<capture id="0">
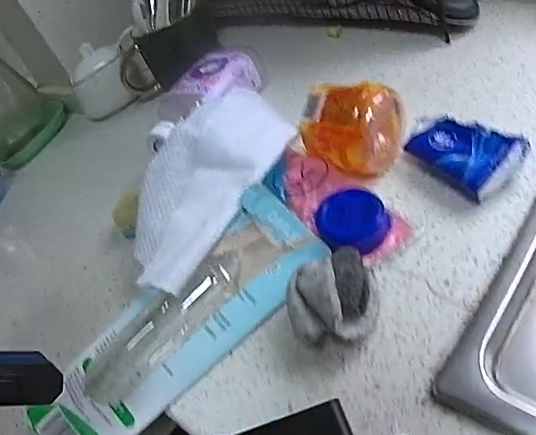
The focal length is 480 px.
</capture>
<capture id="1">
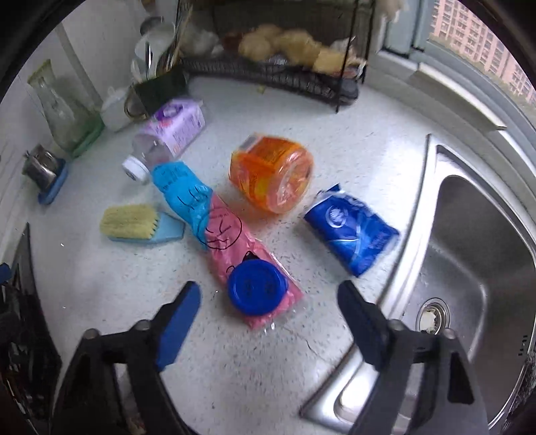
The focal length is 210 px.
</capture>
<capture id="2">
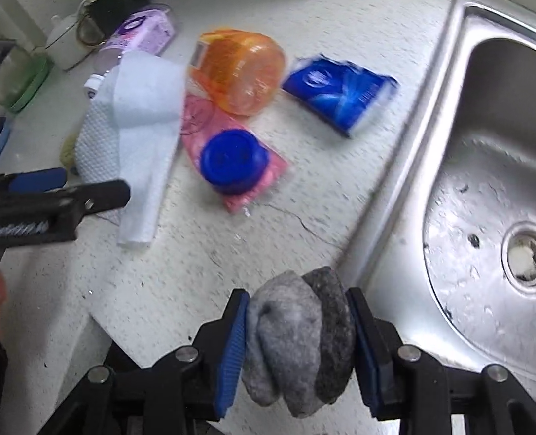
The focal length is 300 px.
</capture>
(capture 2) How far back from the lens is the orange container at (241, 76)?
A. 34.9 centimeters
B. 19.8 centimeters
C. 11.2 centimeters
B. 19.8 centimeters
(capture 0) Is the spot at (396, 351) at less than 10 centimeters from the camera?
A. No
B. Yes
A. No
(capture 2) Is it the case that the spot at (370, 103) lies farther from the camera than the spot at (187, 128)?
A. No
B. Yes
A. No
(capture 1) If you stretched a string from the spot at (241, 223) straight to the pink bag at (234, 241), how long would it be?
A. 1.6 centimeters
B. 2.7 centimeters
A. 1.6 centimeters
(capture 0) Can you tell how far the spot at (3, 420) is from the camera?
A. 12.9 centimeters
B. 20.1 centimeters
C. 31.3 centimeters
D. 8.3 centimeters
C. 31.3 centimeters
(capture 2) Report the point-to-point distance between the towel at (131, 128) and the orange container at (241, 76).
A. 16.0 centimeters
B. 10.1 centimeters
B. 10.1 centimeters
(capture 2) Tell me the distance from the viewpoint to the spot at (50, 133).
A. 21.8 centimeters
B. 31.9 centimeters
B. 31.9 centimeters
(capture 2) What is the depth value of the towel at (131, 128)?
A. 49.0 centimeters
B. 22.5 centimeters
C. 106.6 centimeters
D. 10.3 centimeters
B. 22.5 centimeters
